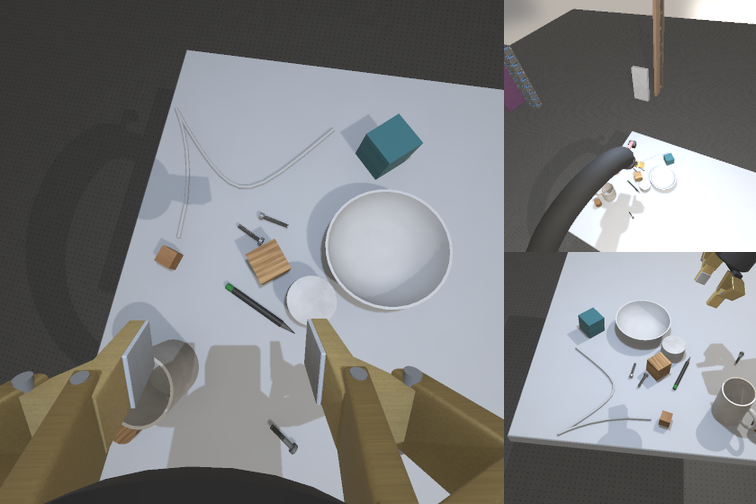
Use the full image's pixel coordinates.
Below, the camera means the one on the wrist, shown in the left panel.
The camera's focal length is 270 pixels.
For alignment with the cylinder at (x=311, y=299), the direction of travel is right.
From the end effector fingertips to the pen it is 230 millimeters.
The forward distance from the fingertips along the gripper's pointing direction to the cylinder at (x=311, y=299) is 182 millimeters.
